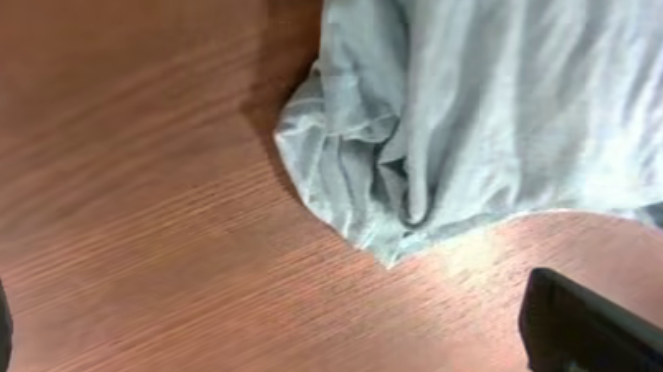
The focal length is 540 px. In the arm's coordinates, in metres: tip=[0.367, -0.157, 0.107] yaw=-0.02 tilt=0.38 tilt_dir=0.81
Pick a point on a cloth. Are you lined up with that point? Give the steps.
Cloth: pixel (544, 76)
Spot straight below the gripper: (190, 146)
Offset right in the image: about 0.130 m
Offset up in the image: about 0.027 m
Image right, in the arm's axes = (cos(yaw), sin(yaw)) = (cos(-0.02), sin(-0.02)) = (1.000, -0.020)
Image up, in the arm's axes = (-sin(yaw), cos(yaw)) = (0.020, 1.000)
Move = offset right * image right + offset up * image up = 0.130 * (1.000, -0.020) + 0.027 * (0.020, 1.000) = (0.131, 0.024) m
Goal = tip + move = (0.367, -0.157) + (0.131, 0.024) = (0.498, -0.133) m
Length of the move = sqrt(0.131^2 + 0.024^2) = 0.133 m
Lined up (within 0.02 m)? 0.133 >= 0.02, so no
